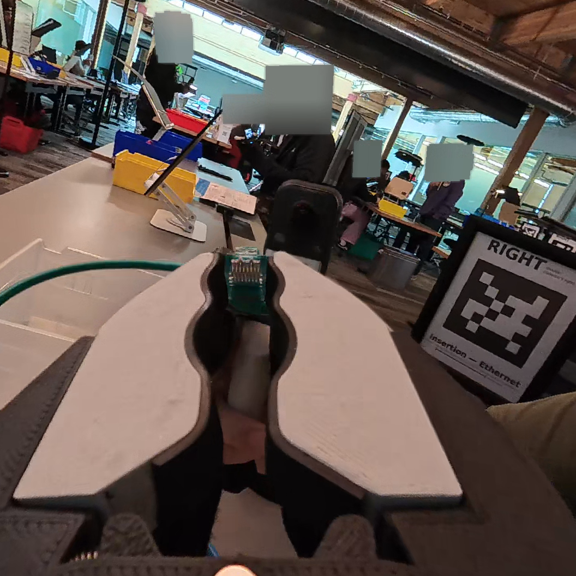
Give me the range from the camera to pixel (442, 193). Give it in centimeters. 497.3 centimeters
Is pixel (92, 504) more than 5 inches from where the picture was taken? no
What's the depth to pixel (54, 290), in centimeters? 53.7 centimeters
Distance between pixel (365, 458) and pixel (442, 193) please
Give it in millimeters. 5271 millimeters
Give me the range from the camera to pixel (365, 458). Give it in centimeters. 7.1 centimeters
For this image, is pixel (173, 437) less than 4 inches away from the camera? yes
